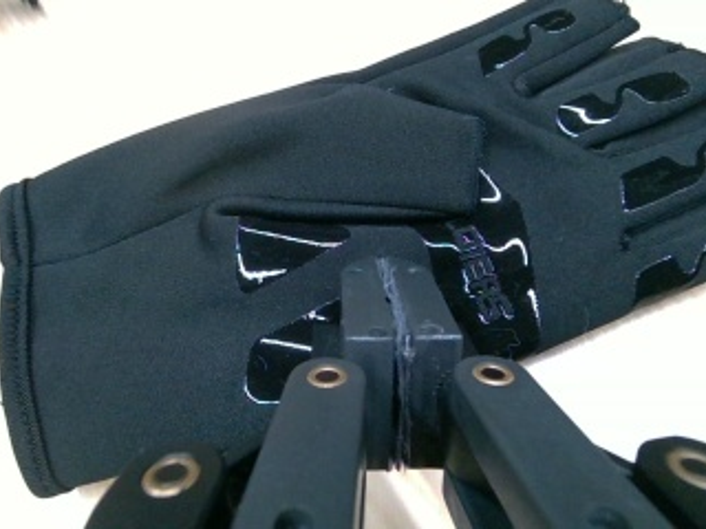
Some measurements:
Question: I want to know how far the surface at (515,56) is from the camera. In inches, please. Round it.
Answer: 6 in.

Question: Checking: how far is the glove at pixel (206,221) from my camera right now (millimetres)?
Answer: 117 mm.

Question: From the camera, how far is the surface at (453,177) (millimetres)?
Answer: 120 mm.

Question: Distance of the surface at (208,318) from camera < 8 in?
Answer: Yes.

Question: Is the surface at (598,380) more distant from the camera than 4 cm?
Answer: Yes.

